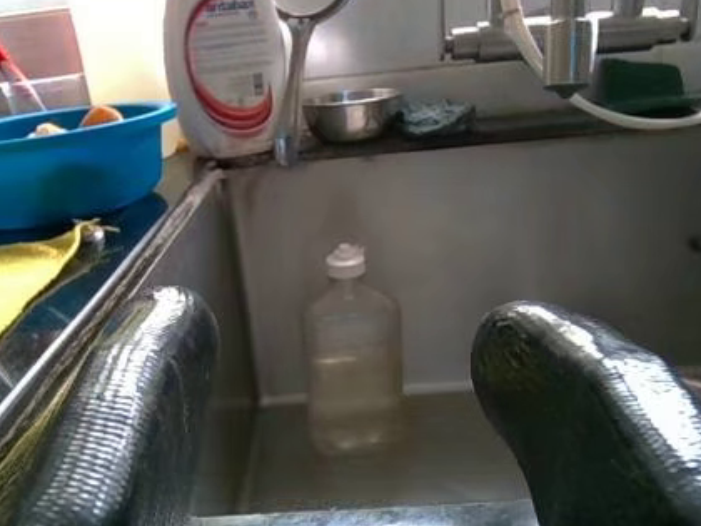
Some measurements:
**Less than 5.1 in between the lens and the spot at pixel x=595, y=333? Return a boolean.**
True

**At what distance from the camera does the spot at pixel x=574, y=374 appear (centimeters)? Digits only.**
7.6

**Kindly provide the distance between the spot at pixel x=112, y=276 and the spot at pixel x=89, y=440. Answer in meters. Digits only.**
0.257

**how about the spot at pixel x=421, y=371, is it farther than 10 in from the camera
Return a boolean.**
True

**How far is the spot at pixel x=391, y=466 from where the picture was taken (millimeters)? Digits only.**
524

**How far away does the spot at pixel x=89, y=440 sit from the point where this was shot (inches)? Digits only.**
2.3

